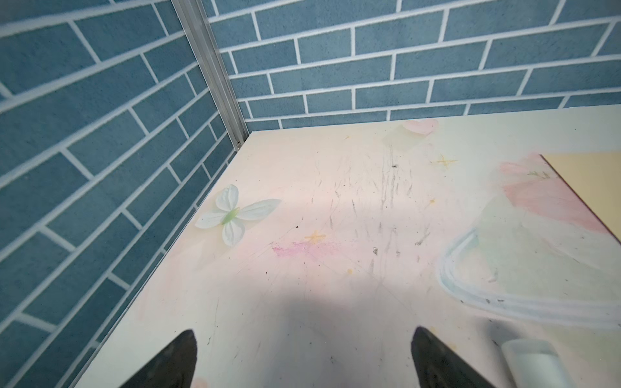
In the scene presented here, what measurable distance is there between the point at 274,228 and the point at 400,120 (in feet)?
0.929

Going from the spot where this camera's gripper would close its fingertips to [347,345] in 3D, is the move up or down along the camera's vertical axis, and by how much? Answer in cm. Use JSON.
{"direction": "down", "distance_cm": 4.7}

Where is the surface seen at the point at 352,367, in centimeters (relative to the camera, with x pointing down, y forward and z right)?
(10.7, 16.1, 3.8)

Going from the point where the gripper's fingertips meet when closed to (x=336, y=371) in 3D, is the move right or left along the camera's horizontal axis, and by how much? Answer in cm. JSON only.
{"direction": "right", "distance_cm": 2.7}

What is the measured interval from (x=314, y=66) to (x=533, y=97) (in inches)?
13.75

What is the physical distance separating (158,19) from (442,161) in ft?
1.457

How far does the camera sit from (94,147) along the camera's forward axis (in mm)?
247

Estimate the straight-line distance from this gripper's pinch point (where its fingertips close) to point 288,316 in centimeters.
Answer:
10.8

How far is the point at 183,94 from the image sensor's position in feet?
1.188

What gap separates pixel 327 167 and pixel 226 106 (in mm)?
264

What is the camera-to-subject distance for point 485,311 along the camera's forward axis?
169mm

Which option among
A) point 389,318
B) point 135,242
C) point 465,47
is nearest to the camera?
point 389,318

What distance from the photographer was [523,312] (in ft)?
0.537

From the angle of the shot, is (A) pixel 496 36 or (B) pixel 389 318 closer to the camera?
(B) pixel 389 318

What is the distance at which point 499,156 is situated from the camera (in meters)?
0.276

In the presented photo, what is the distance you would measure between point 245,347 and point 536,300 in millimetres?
234

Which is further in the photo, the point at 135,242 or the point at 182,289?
the point at 135,242

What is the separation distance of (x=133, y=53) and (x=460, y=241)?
17.38 inches

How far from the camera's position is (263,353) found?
7.06 inches

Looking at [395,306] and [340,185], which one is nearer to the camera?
[395,306]

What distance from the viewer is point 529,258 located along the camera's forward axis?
18.9cm

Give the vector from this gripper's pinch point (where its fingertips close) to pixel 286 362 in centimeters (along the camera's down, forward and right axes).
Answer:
(6.0, 7.8, -1.2)

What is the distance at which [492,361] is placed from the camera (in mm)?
148

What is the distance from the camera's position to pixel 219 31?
1.247ft

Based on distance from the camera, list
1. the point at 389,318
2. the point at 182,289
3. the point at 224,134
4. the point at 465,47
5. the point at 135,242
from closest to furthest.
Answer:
1. the point at 389,318
2. the point at 182,289
3. the point at 135,242
4. the point at 465,47
5. the point at 224,134

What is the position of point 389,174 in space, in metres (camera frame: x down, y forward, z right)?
(-0.046, 0.292, 0.118)

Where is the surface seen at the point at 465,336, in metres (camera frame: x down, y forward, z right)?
(0.086, 0.160, 0.121)
